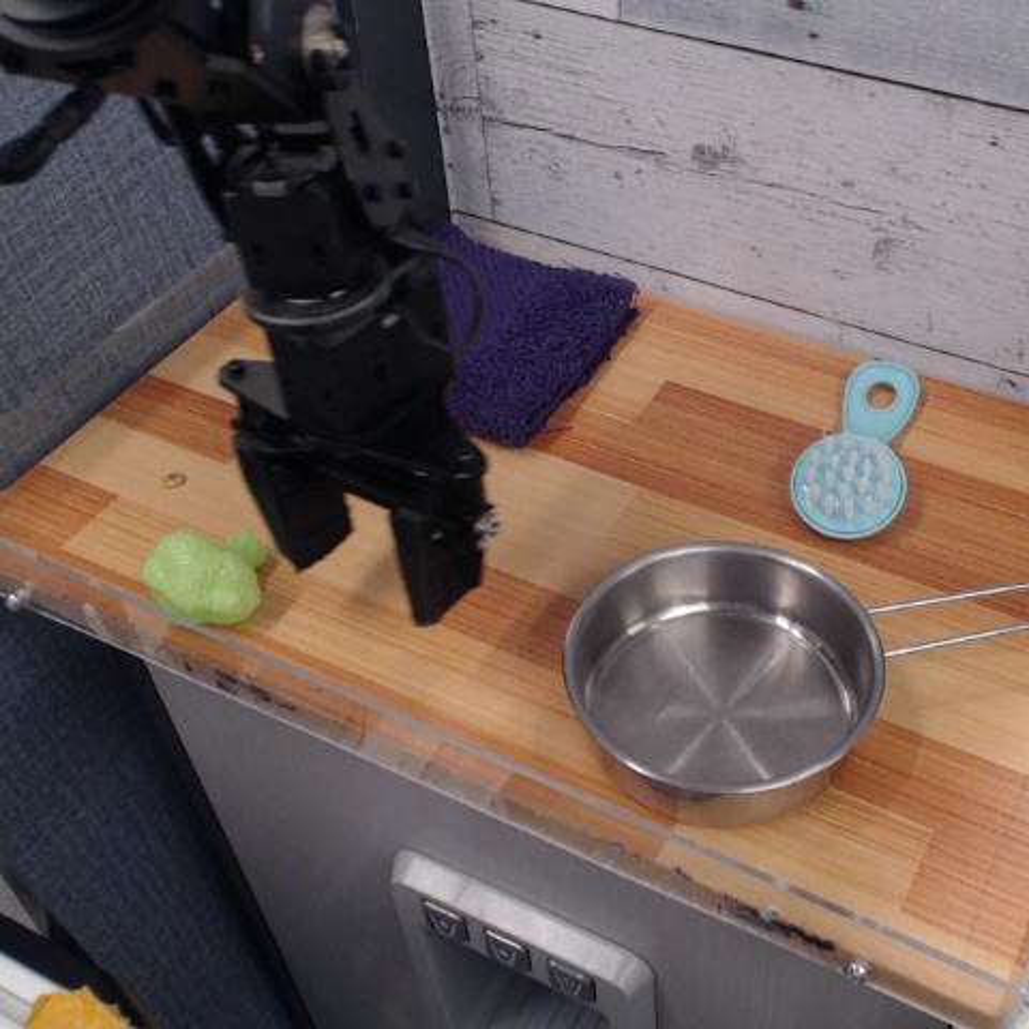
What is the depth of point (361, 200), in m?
0.334
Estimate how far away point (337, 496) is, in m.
0.436
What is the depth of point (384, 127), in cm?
34.6
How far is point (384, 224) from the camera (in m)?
0.348
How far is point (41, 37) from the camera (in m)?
0.238
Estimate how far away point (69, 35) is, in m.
0.237
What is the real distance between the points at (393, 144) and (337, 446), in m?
0.087
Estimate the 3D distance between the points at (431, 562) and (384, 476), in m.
0.031
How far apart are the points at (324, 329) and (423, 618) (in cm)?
10.3
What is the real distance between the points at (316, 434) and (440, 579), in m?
0.056
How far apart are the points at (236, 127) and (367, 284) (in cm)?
5.4
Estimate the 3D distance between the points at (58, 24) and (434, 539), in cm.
17.6
